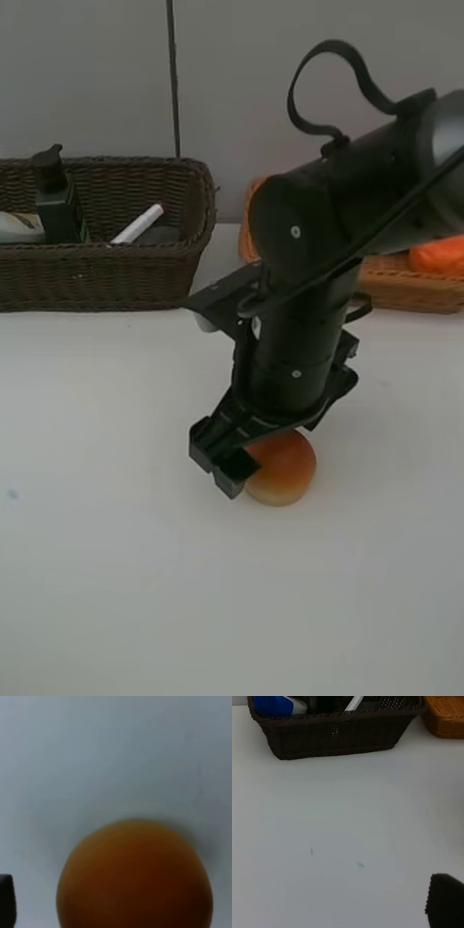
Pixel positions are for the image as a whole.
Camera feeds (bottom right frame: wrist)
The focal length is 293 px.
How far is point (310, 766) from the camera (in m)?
0.527
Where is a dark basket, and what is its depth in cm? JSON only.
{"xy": [335, 734], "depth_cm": 50.1}
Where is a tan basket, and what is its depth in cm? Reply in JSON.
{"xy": [450, 717], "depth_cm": 54.6}
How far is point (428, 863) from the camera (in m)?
0.417
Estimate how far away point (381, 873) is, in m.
0.404
